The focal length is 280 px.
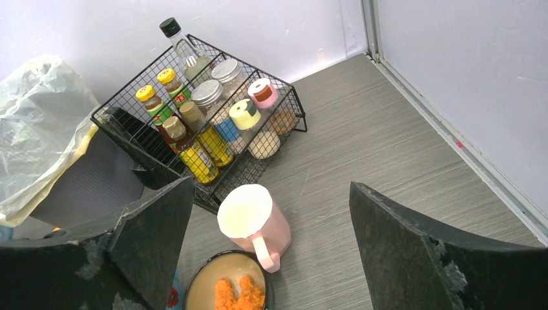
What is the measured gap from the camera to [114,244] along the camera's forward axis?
0.077 metres

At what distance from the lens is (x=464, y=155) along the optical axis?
44.4 cm

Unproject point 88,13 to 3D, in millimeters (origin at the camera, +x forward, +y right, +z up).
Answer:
(594, -403, 307)

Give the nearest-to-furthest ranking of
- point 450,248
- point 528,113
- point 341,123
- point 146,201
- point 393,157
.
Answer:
point 450,248 < point 146,201 < point 528,113 < point 393,157 < point 341,123

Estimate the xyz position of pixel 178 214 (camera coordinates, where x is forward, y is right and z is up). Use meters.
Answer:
(0.129, -0.045, -0.027)

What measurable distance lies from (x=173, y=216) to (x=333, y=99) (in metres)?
0.568

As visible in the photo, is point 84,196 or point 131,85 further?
point 131,85

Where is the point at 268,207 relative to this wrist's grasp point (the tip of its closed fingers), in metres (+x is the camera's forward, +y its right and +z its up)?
(0.219, -0.006, -0.051)

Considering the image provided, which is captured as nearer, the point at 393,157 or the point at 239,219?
the point at 239,219

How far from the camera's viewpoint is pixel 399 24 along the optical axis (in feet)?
1.854

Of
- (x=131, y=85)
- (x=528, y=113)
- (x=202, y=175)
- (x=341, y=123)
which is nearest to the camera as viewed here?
(x=528, y=113)

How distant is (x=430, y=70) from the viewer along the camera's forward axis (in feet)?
1.688

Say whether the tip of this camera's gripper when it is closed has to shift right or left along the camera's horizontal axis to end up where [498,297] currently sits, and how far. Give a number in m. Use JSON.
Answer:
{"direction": "right", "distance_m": 0.048}

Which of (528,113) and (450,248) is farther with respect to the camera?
(528,113)

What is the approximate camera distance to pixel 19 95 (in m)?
0.583

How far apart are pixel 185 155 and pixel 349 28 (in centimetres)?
52.3

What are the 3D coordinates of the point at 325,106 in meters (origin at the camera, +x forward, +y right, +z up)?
(0.633, 0.112, 0.111)

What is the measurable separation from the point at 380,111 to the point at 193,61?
1.252 ft

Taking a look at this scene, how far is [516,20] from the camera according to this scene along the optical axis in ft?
1.002

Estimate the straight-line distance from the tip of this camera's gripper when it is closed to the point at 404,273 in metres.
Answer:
0.079

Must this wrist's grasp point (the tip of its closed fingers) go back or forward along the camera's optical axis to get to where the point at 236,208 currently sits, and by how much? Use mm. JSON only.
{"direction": "forward", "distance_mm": 238}

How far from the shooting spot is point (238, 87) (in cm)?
51.7

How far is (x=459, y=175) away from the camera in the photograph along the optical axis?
0.421 meters

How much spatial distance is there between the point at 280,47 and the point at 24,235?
827mm

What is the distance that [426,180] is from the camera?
435 millimetres

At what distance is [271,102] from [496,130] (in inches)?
13.84

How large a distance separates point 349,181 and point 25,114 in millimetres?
532
